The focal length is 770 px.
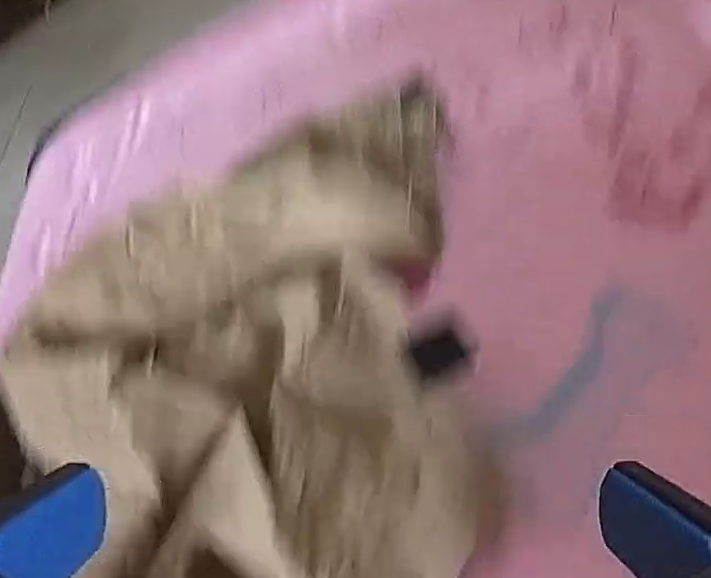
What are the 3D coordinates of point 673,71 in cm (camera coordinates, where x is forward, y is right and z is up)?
(36.5, 16.7, 11.4)

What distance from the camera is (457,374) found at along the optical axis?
1.125 ft

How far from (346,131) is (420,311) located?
4.57 inches

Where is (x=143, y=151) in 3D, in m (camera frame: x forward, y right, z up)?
(0.615, -0.177, 0.115)

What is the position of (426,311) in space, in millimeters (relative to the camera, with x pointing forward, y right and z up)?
(371, 35, -11)

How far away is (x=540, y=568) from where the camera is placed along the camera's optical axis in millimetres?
278

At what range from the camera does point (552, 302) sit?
13.33 inches

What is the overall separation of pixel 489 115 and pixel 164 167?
0.280 m

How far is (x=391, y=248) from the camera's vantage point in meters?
0.384

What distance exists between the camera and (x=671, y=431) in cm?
28.2

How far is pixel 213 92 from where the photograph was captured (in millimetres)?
595

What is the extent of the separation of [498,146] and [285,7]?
28.3 cm

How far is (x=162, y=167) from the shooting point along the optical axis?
0.588 m

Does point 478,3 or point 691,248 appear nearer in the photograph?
point 691,248

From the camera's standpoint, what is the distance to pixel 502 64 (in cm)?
43.7

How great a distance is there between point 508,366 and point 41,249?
457mm

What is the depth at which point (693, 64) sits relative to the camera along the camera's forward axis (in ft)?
1.179

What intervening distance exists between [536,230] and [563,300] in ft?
0.145

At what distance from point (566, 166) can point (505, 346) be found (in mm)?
103
